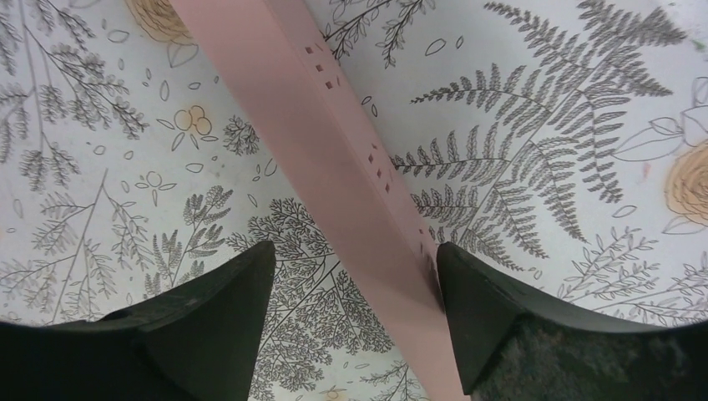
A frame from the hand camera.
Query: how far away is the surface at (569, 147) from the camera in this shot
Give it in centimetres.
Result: 14.9
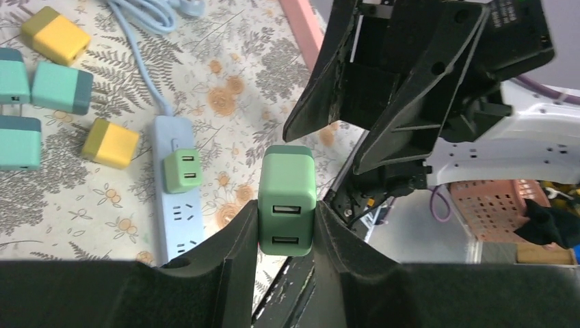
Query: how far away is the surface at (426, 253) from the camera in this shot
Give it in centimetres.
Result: 71.2
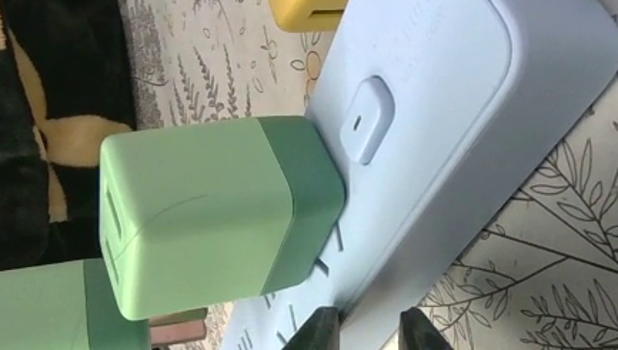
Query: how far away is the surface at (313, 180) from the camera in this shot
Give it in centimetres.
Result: 12.9
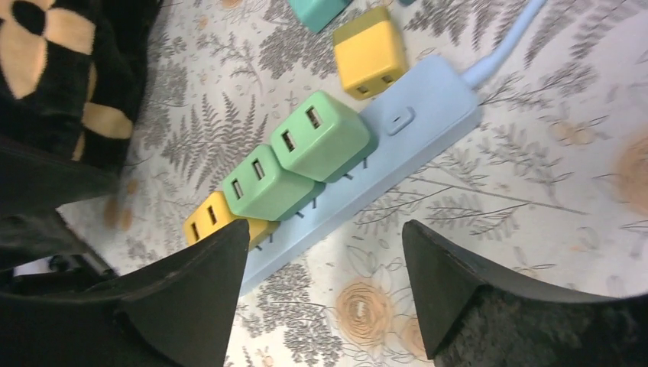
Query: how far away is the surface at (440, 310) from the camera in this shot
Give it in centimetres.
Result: 10.2
